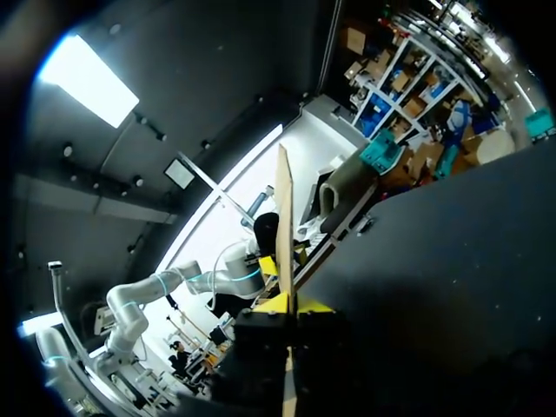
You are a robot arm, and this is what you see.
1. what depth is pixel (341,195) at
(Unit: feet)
~6.3 feet
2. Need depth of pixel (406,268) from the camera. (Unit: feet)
~1.0 feet
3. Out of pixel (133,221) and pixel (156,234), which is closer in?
Pixel (133,221)
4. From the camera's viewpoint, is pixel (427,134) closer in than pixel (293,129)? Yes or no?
Yes
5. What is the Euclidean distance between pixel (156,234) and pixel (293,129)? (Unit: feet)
~12.1 feet
